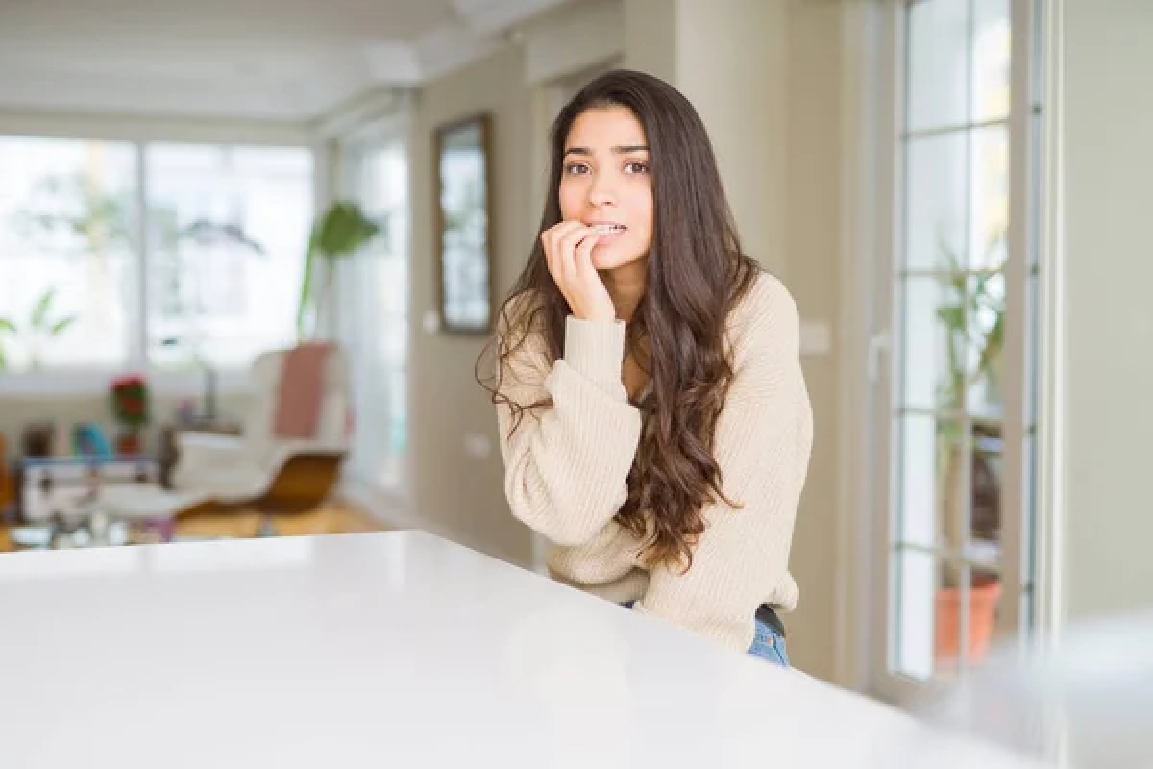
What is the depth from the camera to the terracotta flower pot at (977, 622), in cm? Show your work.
Edges: (974, 576), (974, 662)
True span across the view ~ 23.0 cm
Span in pixels = 662 - 576 = 86 px
Focal length ~ 1430 px
Distance = focal length * true span / span in pixels = 1430 * 23.0 / 86 = 382.4 cm
